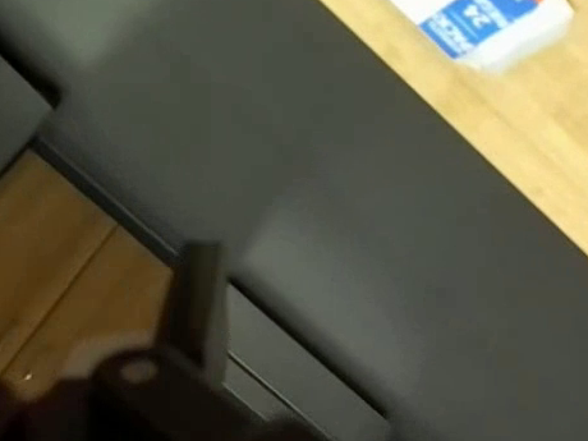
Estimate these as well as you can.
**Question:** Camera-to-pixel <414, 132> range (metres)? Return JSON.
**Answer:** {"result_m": 2.03}

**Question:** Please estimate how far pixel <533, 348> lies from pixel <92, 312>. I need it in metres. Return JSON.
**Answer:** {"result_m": 1.17}

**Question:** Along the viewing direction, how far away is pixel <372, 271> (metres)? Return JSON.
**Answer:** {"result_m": 2.45}

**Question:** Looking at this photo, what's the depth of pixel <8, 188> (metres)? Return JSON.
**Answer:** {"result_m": 2.44}

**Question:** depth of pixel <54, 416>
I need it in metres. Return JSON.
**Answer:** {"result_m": 0.11}

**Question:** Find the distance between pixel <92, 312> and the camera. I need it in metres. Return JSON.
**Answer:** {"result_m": 2.56}

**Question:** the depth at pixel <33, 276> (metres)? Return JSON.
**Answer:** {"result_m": 2.48}

